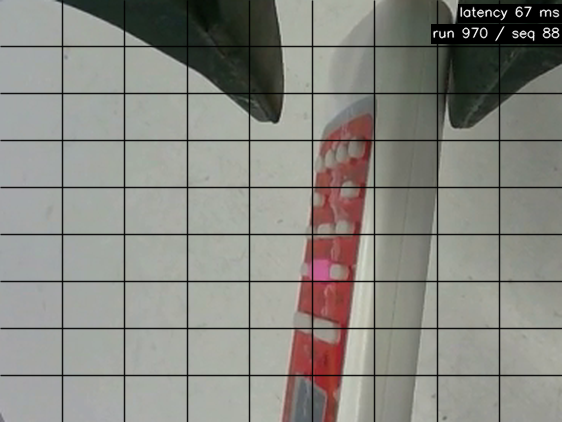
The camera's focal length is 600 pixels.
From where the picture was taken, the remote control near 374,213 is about twelve centimetres away.
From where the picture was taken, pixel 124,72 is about forty-six centimetres away.
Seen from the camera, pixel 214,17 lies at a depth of eight centimetres.
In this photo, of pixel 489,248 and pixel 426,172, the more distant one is pixel 489,248.
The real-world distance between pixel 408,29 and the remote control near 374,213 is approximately four centimetres.
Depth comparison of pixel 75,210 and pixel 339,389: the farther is pixel 75,210.
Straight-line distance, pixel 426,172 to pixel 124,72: thirty-eight centimetres.
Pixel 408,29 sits twelve centimetres from the camera.
